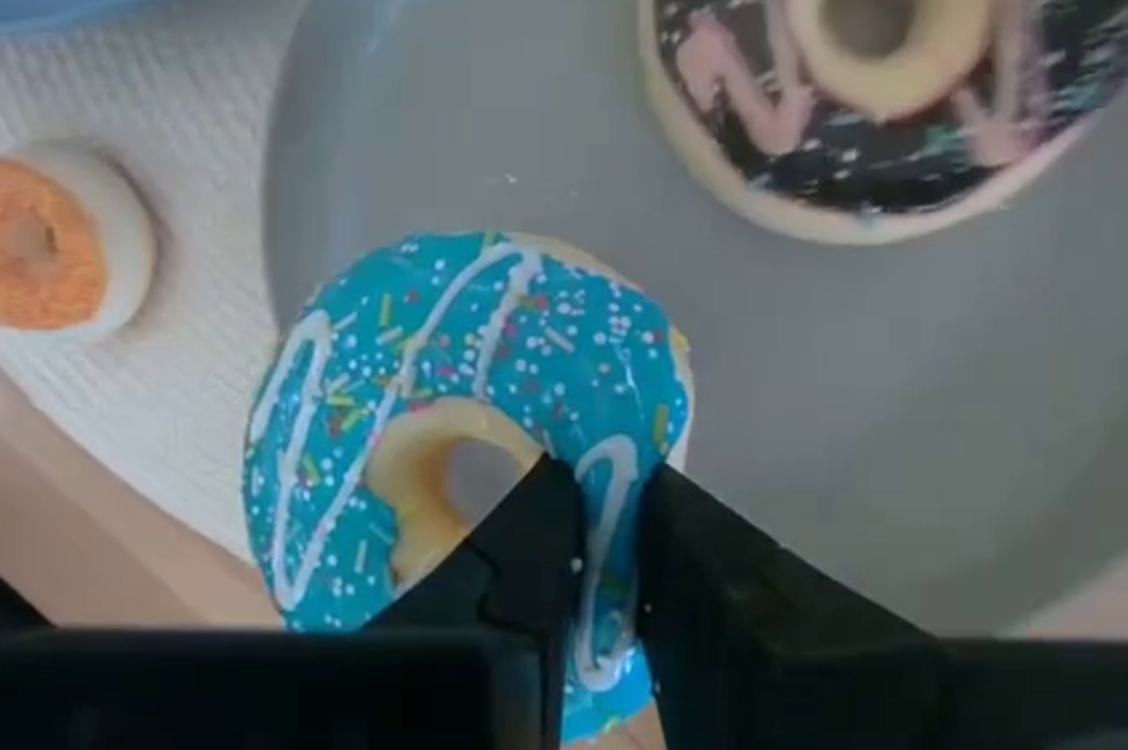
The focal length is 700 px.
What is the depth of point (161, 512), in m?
0.21
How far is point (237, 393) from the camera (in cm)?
19.1
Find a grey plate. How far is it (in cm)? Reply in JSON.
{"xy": [966, 417], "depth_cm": 15.5}
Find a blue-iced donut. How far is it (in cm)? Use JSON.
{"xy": [480, 339], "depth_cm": 10.1}
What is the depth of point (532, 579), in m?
0.06
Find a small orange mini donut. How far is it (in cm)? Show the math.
Location: (46, 239)
Opposite edges: (36, 330), (56, 144)
Size in pixels = √((56 - 36)² + (330 - 144)²) = 187 px
True size ≈ 4.6 cm
Distance = focal length × true size / size in pixels = 700 × 4.6 / 187 = 17.2 cm
